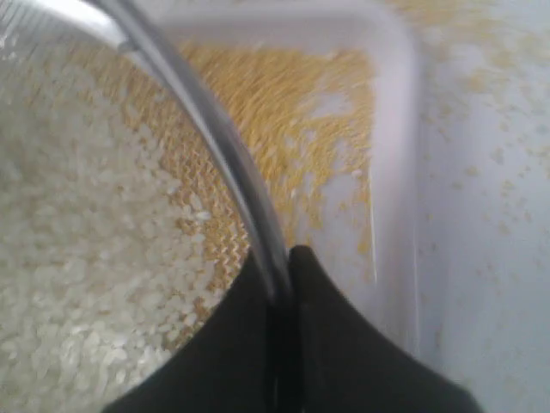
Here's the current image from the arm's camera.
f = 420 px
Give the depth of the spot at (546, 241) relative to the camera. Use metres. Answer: Approx. 0.182 metres
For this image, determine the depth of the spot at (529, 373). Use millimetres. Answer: Approx. 187 millimetres
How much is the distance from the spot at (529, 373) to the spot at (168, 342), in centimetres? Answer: Approx. 15.6 centimetres
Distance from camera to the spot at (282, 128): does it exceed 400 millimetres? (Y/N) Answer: N
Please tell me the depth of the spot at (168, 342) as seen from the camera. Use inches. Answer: Approx. 5.7 inches
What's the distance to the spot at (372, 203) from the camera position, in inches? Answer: Approx. 7.4 inches
